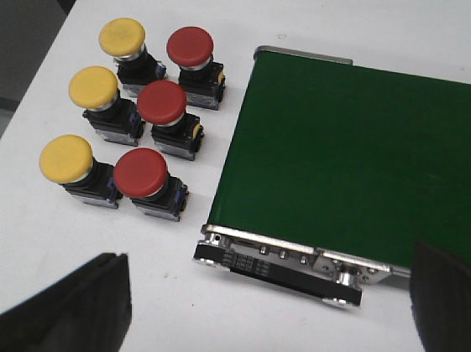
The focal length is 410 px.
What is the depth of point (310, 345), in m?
0.321
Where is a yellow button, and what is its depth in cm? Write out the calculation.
Pixel: (65, 159)
Edges: (39, 159), (92, 159)
Apparent size = 92 - 39 = 53 px
Physical size: about 3.8 cm
Depth = focal length * physical size / apparent size = 410 * 3.8 / 53 = 29.4 cm
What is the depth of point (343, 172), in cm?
29.6
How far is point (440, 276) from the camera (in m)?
0.093
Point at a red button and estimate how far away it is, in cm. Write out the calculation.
Pixel: (140, 171)
Edges: (113, 173), (167, 173)
Apparent size = 167 - 113 = 54 px
Physical size: about 3.8 cm
Depth = focal length * physical size / apparent size = 410 * 3.8 / 54 = 28.9 cm
